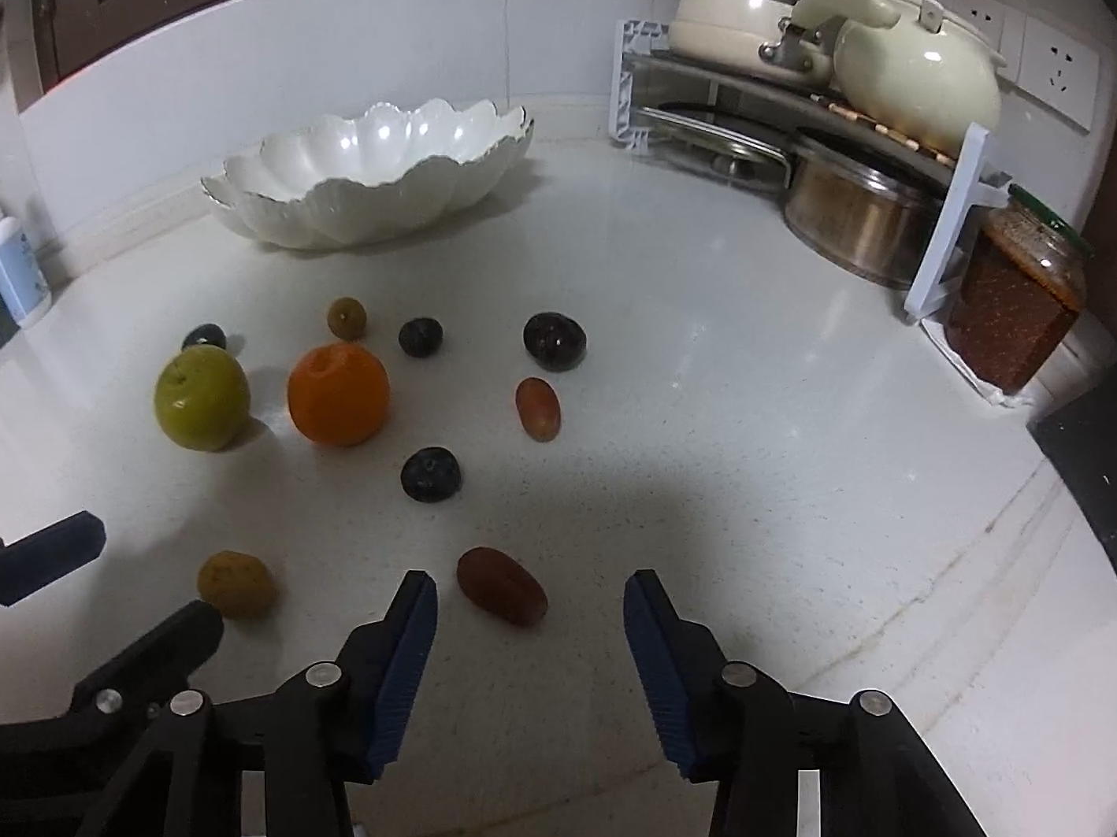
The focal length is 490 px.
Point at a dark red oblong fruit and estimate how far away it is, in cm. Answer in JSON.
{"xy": [494, 583], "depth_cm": 14.8}
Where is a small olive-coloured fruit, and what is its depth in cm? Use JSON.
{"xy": [201, 387], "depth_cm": 17.3}
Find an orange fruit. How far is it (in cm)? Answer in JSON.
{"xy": [336, 387], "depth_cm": 18.1}
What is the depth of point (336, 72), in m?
0.374
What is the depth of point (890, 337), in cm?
27.0
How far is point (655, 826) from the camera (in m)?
0.108
